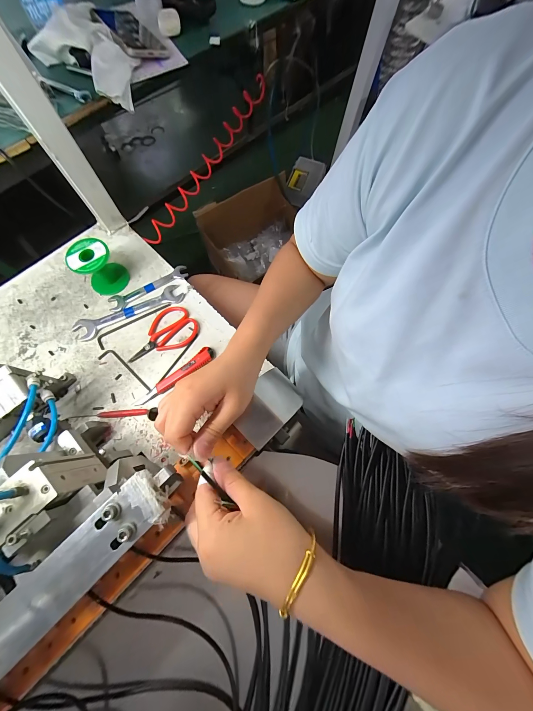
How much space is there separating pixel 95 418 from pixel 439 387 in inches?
18.72

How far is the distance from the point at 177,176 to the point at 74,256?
5.696ft

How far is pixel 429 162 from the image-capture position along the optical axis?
0.548 ft

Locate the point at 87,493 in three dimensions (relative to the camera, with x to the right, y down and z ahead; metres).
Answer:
(-0.173, 0.133, 0.253)

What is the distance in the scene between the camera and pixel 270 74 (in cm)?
115.8

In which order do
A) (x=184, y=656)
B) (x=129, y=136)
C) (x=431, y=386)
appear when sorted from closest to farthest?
1. (x=431, y=386)
2. (x=184, y=656)
3. (x=129, y=136)

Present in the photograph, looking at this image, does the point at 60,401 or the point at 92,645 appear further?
the point at 60,401

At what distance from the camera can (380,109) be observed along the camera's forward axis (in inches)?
7.35

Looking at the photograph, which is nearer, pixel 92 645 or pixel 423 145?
pixel 423 145

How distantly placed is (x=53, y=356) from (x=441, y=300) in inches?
22.27

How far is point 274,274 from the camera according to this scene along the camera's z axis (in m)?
0.34

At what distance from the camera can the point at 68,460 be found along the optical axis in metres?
0.28

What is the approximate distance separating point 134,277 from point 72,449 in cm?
32.5

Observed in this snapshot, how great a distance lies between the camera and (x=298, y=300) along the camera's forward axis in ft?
1.14

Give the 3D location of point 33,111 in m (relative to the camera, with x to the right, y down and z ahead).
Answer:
(-0.297, -0.312, 0.333)

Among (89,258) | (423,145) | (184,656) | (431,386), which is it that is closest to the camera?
(423,145)

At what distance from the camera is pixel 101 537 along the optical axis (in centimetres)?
20.4

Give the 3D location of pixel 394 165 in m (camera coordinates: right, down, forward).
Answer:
(0.090, -0.133, 0.183)

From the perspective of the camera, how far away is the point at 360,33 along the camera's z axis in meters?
1.30

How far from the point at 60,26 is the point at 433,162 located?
2.190 feet

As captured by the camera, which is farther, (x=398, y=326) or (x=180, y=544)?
(x=180, y=544)

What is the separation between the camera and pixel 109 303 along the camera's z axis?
48.4cm

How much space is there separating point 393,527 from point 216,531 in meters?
0.21
